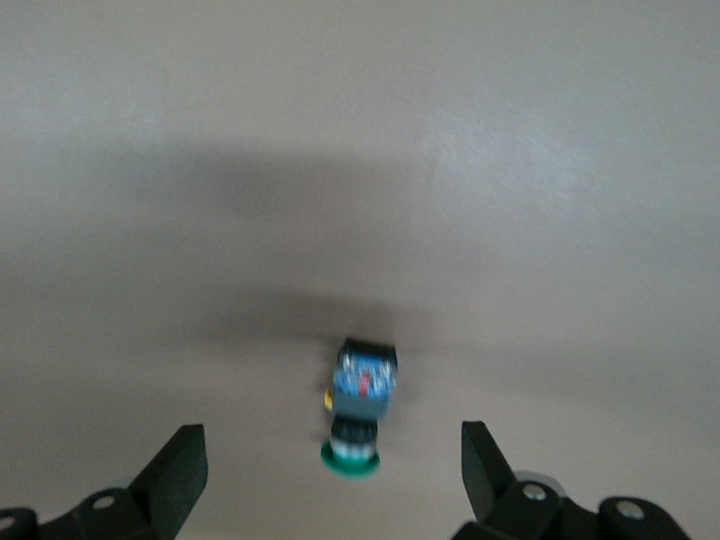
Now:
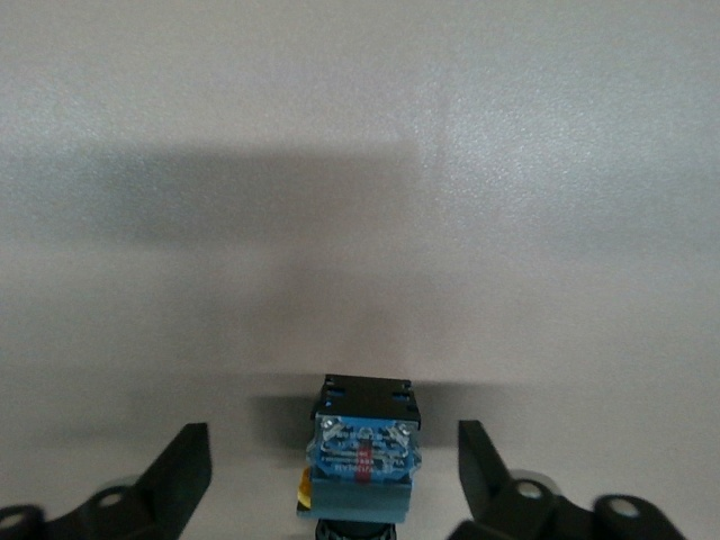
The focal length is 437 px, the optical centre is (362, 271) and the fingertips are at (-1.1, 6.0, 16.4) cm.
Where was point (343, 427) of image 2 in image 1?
[354, 363]
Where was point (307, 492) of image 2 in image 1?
[331, 399]
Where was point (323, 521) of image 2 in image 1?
[337, 419]
